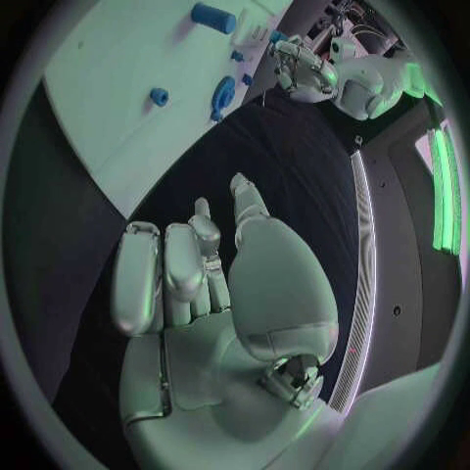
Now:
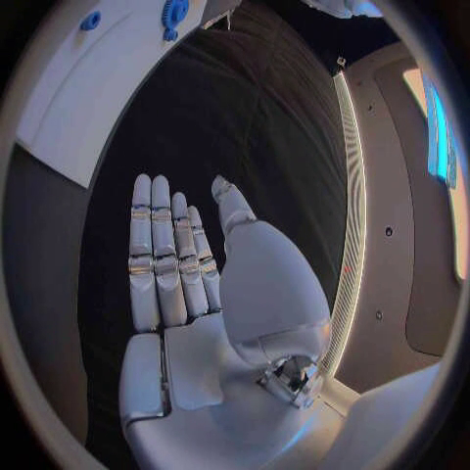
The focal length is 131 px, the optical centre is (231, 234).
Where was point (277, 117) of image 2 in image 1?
[296, 197]
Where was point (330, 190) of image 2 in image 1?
[340, 270]
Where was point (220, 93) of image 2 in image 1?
[248, 166]
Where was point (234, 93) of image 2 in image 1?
[260, 168]
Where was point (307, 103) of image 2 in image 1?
[325, 183]
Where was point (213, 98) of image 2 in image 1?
[242, 169]
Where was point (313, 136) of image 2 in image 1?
[328, 216]
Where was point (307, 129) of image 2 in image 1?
[323, 210]
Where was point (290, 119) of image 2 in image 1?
[307, 199]
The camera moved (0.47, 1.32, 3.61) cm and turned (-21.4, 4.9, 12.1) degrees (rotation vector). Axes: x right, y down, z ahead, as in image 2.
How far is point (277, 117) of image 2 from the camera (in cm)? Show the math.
In image 1: (296, 197)
Lens distortion: too large to triangulate
Depth by eye: about 67.8 cm
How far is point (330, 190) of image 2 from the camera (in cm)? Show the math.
In image 1: (340, 270)
Lens distortion: too large to triangulate
Depth by eye: about 95.2 cm
